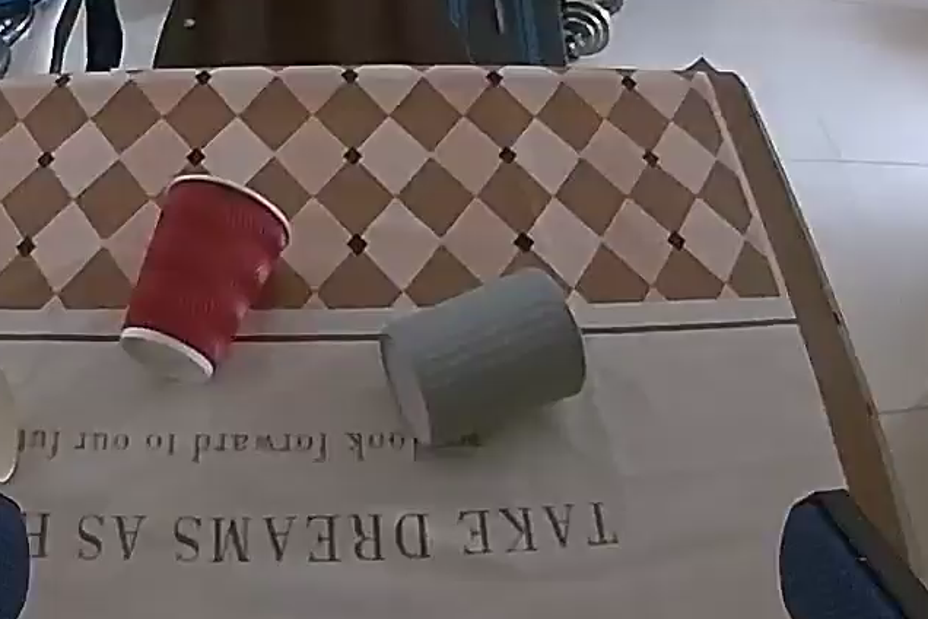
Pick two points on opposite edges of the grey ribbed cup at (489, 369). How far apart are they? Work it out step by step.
True size ≈ 7.8 cm
Edges: (461, 297), (509, 419)
Size in the image = √((509 - 461)² + (419 - 297)²) = 131 px
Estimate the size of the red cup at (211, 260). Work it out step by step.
True size ≈ 12.7 cm
Edges: (173, 376), (237, 184)
Size in the image = √((237 - 173)² + (376 - 184)²) = 202 px
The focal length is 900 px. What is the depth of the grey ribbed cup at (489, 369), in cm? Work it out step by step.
Distance from the camera = focal length · true size / size in the image = 900 · 7.8 / 131 = 53.6 cm
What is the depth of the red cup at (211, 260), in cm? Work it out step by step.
Distance from the camera = focal length · true size / size in the image = 900 · 12.7 / 202 = 56.6 cm
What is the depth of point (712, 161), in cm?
72.6
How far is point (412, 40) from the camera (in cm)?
129.6
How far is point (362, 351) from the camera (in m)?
0.592
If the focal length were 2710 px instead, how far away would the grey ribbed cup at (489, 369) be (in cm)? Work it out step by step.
Distance from the camera = focal length · true size / size in the image = 2710 · 7.8 / 131 = 161.4 cm
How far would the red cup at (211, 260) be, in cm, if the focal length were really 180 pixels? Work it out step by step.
Distance from the camera = focal length · true size / size in the image = 180 · 12.7 / 202 = 11.3 cm
